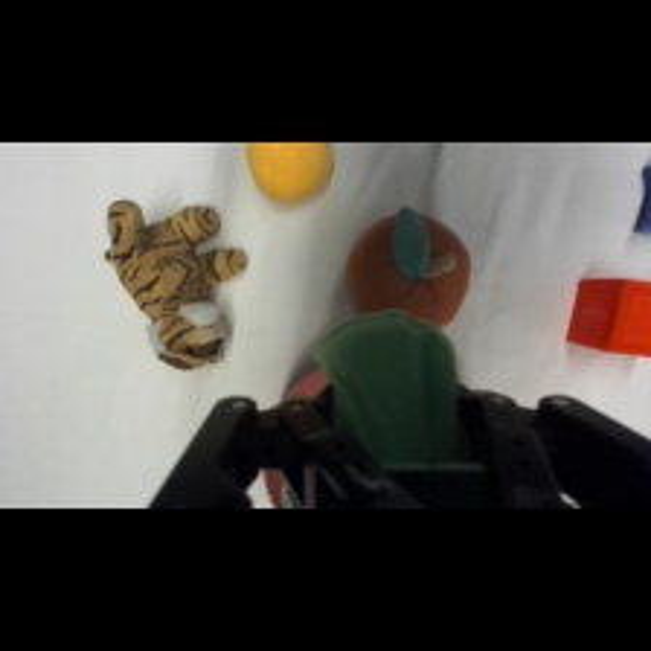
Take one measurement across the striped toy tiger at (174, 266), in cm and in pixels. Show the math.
Actual size ≈ 12.8 cm
Edge pixels: (169, 364), (178, 213)
Apparent size = √((178 − 169)² + (364 − 213)²) = 151 px
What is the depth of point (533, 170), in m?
0.298
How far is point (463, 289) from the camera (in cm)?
25.5
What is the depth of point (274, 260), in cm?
31.9
